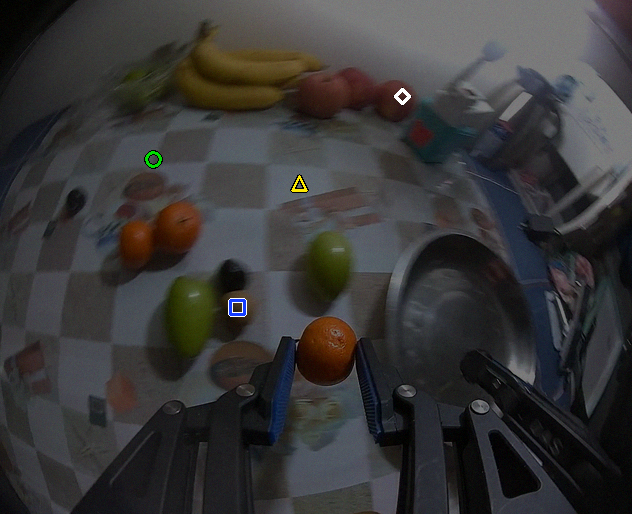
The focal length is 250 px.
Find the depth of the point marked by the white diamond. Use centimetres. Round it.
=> 33 centimetres.
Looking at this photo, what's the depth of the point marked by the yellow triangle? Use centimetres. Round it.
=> 25 centimetres.
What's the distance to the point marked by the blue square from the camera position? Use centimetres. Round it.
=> 16 centimetres.
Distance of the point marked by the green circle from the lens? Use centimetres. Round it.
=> 22 centimetres.
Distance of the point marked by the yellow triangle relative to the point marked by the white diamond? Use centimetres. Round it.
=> 26 centimetres.
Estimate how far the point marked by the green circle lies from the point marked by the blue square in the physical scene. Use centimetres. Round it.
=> 20 centimetres.
